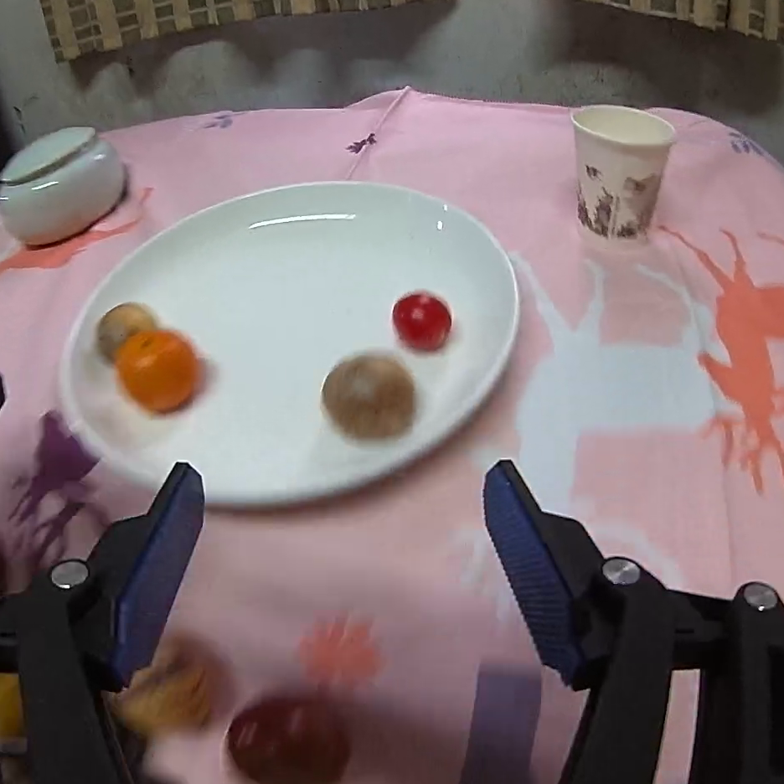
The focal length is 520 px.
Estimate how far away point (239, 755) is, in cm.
12.0
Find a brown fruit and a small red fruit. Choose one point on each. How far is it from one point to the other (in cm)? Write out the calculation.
Brown fruit: at (128, 327), depth ≈ 27.2 cm
Small red fruit: at (421, 321), depth ≈ 25.4 cm
Difference in the image plane ≈ 16.0 cm
Depth difference = 27.2 - 25.4 = 1.8 cm
Distance = √(difference in the image plane² + depth difference²) = √(16.0² + 1.8²) = 16.1 cm
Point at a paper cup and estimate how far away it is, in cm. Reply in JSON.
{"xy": [620, 176], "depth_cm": 27.2}
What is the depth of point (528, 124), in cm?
44.7
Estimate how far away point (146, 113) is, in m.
1.10
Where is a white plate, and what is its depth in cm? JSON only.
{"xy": [287, 245], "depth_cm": 35.3}
